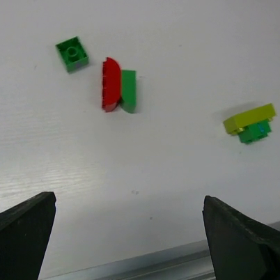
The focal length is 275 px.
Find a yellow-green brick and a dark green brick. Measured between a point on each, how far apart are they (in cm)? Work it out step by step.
Yellow-green brick: at (250, 118), depth ≈ 36.9 cm
Dark green brick: at (72, 53), depth ≈ 35.7 cm
Offset in the image plane ≈ 25.2 cm
Depth offset = 36.9 - 35.7 = 1.2 cm
Total distance = sqrt(offset in the image plane^2 + depth offset^2) = sqrt(25.2^2 + 1.2^2) = 25.2 cm
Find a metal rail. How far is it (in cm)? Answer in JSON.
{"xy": [145, 275], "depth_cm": 36.1}
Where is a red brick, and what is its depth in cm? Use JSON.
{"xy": [110, 84], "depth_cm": 34.0}
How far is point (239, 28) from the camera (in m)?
0.41
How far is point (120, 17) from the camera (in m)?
0.38
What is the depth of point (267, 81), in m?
0.41
